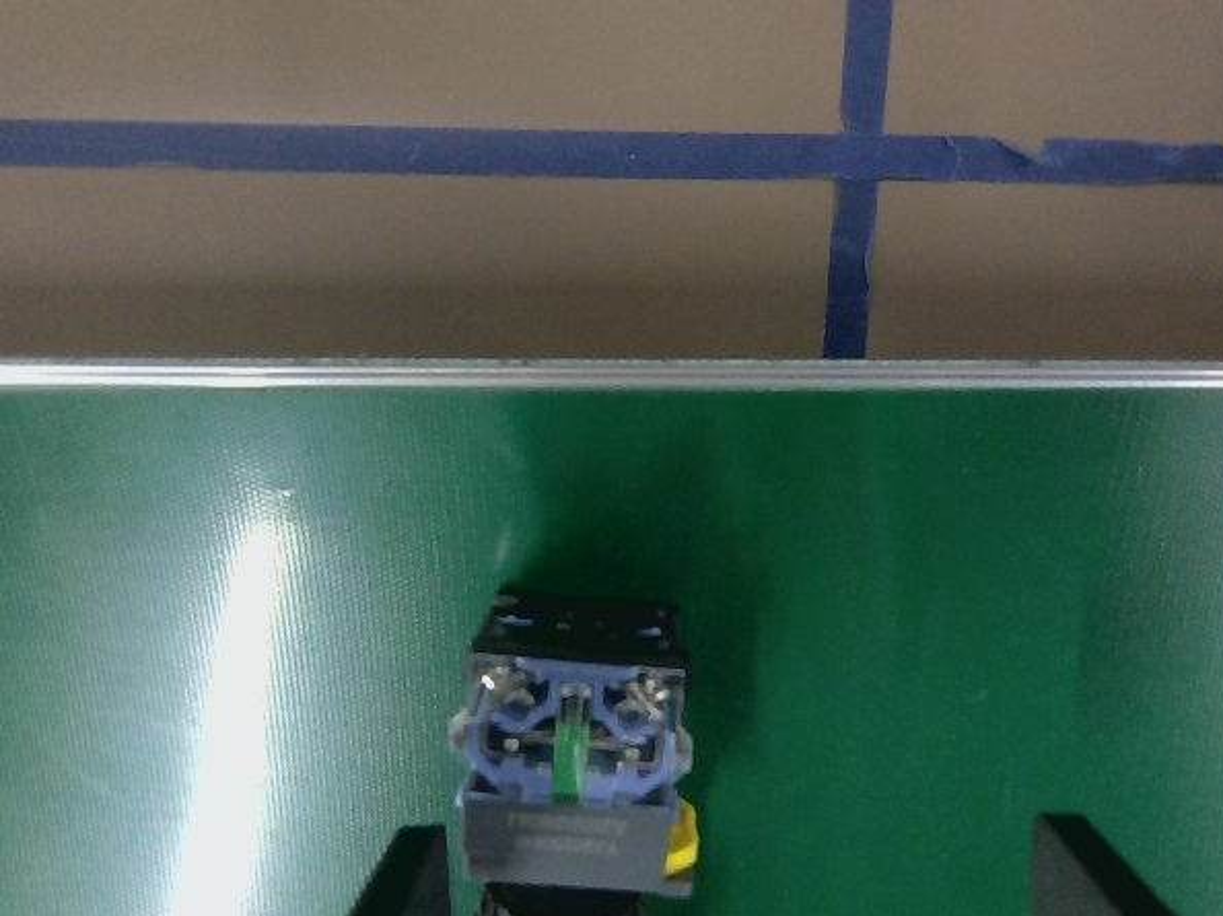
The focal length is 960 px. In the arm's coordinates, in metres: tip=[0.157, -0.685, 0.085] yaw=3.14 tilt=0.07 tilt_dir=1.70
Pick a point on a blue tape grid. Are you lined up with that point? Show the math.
Blue tape grid: at (861, 155)
Where the gripper would land: (725, 785)
Error right in the image ≈ 0.037 m
Error up in the image ≈ 0.121 m
Image right, in the arm's axes = (cos(yaw), sin(yaw)) = (cos(3.14), sin(3.14)) = (-1.000, 0.002)
Image up, in the arm's axes = (-sin(yaw), cos(yaw)) = (-0.002, -1.000)
Move = error right · image right + error up · image up = 0.037 · (-1.000, 0.002) + 0.121 · (-0.002, -1.000) = (-0.037, -0.121) m
New position = tip + move = (0.157, -0.685) + (-0.037, -0.121) = (0.120, -0.806) m
Length of the move = √((-0.037)² + (-0.121)²) = 0.127 m
Lined up (within 0.02 m)? 0.127 ≥ 0.02, so no
